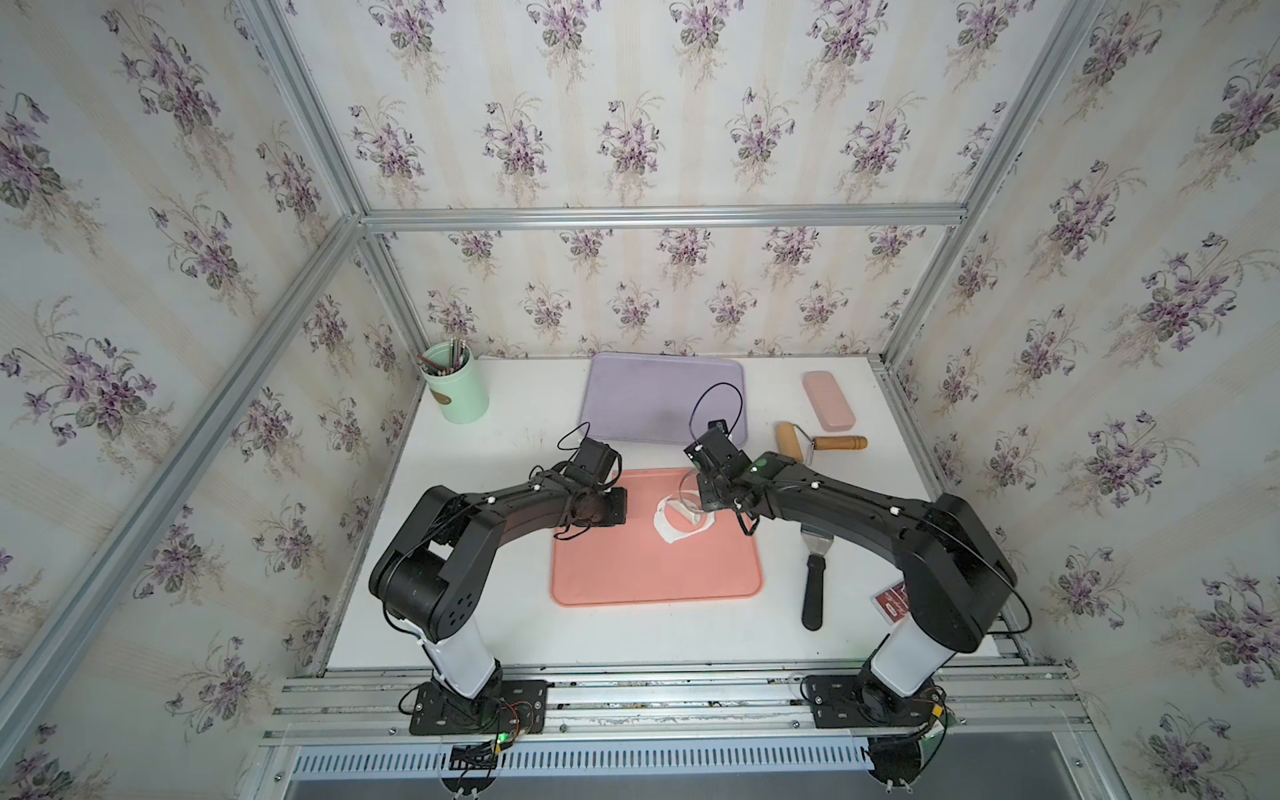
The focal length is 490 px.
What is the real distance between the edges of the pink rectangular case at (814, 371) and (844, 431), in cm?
17.3
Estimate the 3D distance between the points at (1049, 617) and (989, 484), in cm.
24.2
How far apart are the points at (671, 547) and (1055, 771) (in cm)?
64.6
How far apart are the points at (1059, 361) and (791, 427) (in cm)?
46.3
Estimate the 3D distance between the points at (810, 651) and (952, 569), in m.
0.428
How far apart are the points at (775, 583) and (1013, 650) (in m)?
0.404
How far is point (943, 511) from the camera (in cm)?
47.9
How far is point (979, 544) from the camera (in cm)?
47.8
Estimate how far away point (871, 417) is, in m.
1.116
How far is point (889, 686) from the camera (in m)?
0.631
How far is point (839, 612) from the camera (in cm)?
84.0
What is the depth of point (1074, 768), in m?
0.705
